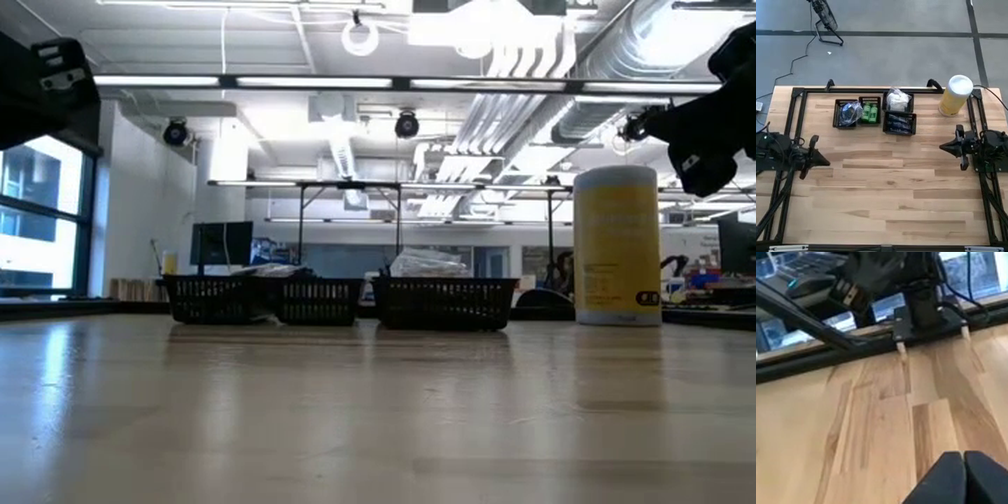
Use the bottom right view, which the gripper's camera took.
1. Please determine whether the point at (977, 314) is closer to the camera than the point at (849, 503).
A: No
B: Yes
A: No
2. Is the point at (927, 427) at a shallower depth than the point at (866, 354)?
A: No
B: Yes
B: Yes
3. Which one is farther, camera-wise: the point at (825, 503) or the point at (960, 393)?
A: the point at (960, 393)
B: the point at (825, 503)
A: the point at (960, 393)
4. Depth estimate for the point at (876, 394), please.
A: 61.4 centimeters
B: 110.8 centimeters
A: 61.4 centimeters
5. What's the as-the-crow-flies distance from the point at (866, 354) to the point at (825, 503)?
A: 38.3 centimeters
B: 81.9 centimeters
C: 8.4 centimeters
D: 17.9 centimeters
A: 38.3 centimeters
